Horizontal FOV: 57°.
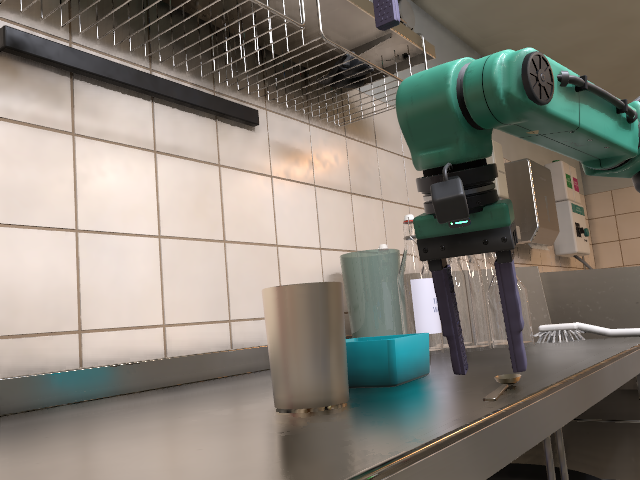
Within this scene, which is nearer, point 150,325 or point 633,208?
point 150,325

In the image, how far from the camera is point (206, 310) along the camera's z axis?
1059 millimetres

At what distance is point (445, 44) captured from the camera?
2174 mm

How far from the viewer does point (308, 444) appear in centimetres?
39.7

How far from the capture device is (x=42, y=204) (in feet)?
2.776

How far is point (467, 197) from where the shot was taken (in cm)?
48.4

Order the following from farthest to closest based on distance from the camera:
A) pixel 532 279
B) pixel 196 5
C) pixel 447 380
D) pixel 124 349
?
1. pixel 532 279
2. pixel 196 5
3. pixel 124 349
4. pixel 447 380

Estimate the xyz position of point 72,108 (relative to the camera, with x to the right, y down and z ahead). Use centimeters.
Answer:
(-38.4, -20.4, 91.0)

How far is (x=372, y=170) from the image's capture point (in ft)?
5.261

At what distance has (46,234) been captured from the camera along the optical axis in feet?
2.769

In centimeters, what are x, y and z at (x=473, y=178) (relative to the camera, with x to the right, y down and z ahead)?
(12.6, -5.0, 48.0)

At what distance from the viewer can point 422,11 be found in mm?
2052

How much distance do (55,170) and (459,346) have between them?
652 mm

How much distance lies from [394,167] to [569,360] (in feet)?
3.252

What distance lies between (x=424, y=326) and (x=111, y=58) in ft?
2.465

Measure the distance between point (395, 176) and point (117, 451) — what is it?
1.365 m

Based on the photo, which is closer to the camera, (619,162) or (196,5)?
(619,162)

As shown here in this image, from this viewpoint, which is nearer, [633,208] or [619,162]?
[619,162]

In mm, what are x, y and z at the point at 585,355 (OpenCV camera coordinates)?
(384, 167, 847)

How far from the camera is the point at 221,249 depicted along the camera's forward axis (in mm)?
1112

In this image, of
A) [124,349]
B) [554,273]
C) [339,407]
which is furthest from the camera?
[554,273]

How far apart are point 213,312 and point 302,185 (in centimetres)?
40.5

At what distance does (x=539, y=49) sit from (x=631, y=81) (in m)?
0.785
